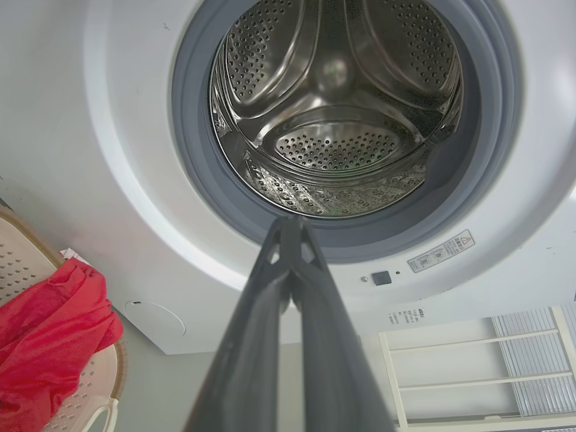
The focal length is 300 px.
Operator: Compute the depth of the clothes in camera coordinates. [inches] No need to be exact. Just the number.
Robot: 13
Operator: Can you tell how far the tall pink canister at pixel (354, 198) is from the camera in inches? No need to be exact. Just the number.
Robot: tall pink canister not visible
Operator: At what distance from the camera does the drum at pixel (333, 114) appear in inches? No need to be exact. Just the number.
Robot: 26
